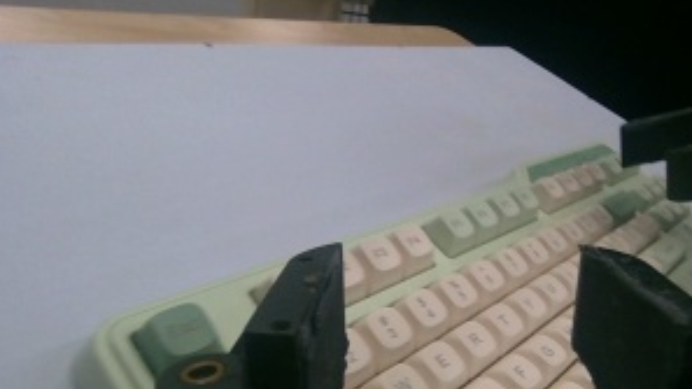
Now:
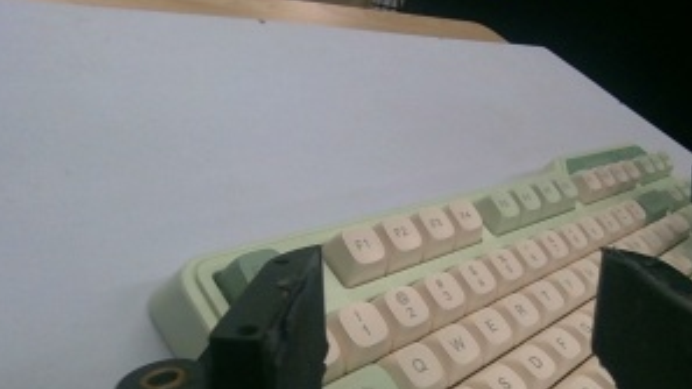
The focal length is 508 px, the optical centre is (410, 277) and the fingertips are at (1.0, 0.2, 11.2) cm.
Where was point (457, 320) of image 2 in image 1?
[406, 357]
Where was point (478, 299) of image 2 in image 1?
[428, 332]
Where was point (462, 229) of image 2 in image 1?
[410, 257]
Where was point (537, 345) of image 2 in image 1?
[492, 378]
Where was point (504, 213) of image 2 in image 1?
[457, 233]
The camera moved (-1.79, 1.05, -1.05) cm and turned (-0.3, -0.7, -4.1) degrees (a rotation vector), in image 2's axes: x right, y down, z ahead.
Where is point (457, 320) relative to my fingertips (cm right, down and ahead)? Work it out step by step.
Same point in image 1: (406, 357)
Lens distortion: small
Corrected for the turn = (406, 357) rotated by (0.3, 0.7, 4.1) degrees = (407, 354)
Shift in x = 407 - 457 = -50 px
Pixels from centre = 407 - 410 = -3 px
Depth = (focal length * move right - pixels from centre * move ahead) / shift = (508 * (-1.79) - (-3) * (-1.05)) / (-50) = (-909.32 - 3.15) / (-50) = -912.47 / (-50) = 18.2 cm
Right of the camera = (x - centre x) * depth / focal length = (457 - 410) * 18.2 / 508 = 1.7 cm
Down from the camera = (y - centre y) * depth / focal length = (320 - 277) * 18.2 / 508 = 1.5 cm
From the fingertips = (right, down, depth) - fingertips = (1.7, 1.5, 18.2) - (1.0, 0.2, 11.2) = (0.7, 1.3, 7.0) cm
If I closed now, would that point be between the fingertips? no
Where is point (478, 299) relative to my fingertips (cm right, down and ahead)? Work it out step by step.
Same point in image 1: (428, 332)
Lens distortion: small
Corrected for the turn = (428, 332) rotated by (0.3, 0.7, 4.1) degrees = (430, 331)
Shift in x = 430 - 478 = -48 px
Pixels from centre = 430 - 410 = 20 px
Depth = (focal length * move right - pixels from centre * move ahead) / shift = (508 * (-1.79) - 20 * (-1.05)) / (-48) = (-909.32 - (-21)) / (-48) = -888.32 / (-48) = 18.5 cm
Right of the camera = (x - centre x) * depth / focal length = (478 - 410) * 18.5 / 508 = 2.5 cm
Down from the camera = (y - centre y) * depth / focal length = (299 - 277) * 18.5 / 508 = 0.8 cm
From the fingertips = (right, down, depth) - fingertips = (2.5, 0.8, 18.5) - (1.0, 0.2, 11.2) = (1.5, 0.6, 7.3) cm
If I closed now, would that point be between the fingertips? no
